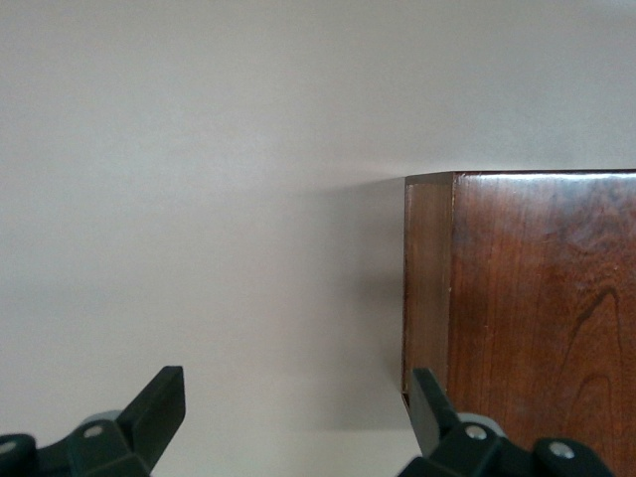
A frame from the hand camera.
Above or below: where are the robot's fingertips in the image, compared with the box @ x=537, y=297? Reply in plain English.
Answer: The robot's fingertips appear below the box @ x=537, y=297 in the image.
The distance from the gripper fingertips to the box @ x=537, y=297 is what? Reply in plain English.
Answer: Distance is 30.8 cm.
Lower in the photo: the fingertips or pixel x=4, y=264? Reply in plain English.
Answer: The fingertips are lower in the photo.
